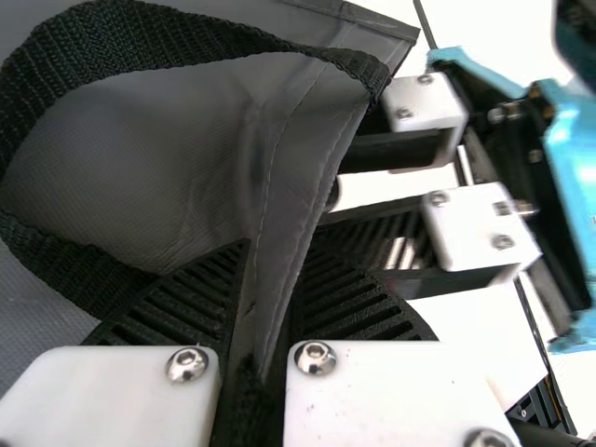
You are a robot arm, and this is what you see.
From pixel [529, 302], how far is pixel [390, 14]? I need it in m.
0.44
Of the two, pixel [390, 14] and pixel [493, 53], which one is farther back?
pixel [493, 53]
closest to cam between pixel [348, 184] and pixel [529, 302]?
pixel [348, 184]
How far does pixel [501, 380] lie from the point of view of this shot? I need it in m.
0.45
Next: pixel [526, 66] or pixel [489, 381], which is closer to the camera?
pixel [489, 381]
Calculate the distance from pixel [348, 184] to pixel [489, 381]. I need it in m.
0.30
